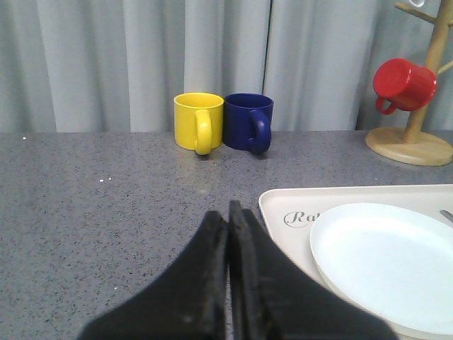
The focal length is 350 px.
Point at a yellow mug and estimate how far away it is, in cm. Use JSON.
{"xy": [199, 122], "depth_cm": 55.9}
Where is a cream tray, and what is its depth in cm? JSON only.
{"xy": [272, 202], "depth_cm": 47.1}
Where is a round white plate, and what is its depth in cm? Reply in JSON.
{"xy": [386, 263], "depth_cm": 37.5}
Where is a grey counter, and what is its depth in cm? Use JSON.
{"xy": [93, 192], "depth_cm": 48.1}
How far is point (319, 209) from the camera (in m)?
0.461
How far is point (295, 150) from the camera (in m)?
0.628
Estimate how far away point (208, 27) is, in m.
0.609
